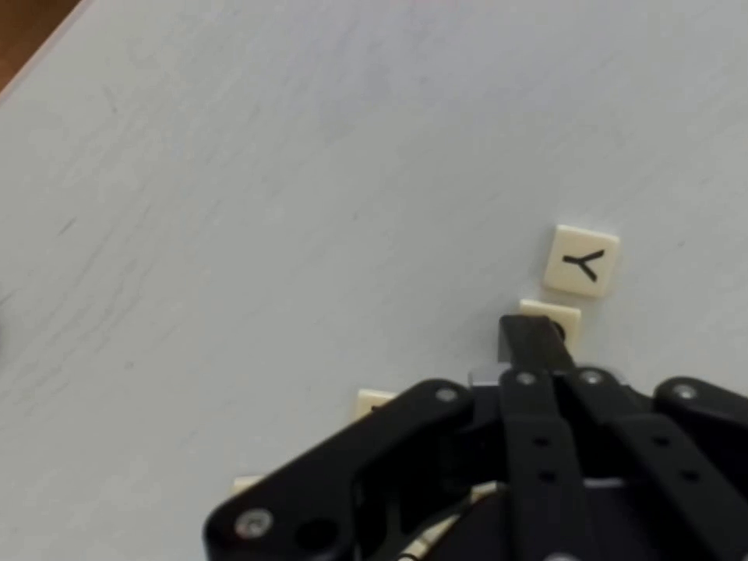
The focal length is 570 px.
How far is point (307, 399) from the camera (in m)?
0.184
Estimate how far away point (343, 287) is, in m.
0.175
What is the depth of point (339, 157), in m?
0.166
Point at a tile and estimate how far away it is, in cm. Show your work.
Pixel: (583, 250)
Edge pixels: (573, 293), (589, 231)
Size in pixels = sqrt((589 - 573)^2 + (293 - 231)^2) = 64 px
Actual size ≈ 1.9 cm
Distance = focal length * actual size / size in pixels = 570 * 1.9 / 64 = 16.9 cm
